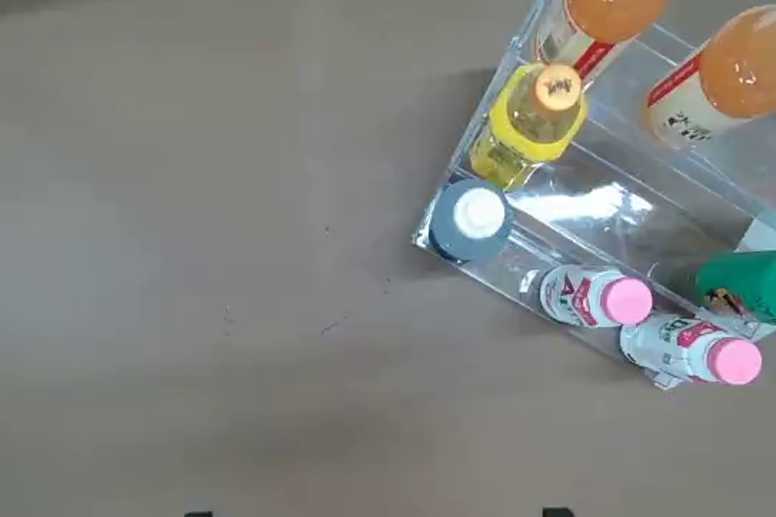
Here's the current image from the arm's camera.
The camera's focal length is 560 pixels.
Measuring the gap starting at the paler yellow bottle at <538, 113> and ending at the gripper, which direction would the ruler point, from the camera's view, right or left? left
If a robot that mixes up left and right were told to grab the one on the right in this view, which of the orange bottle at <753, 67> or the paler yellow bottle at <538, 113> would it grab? the paler yellow bottle
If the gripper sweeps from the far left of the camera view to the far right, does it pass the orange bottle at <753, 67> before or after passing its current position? after
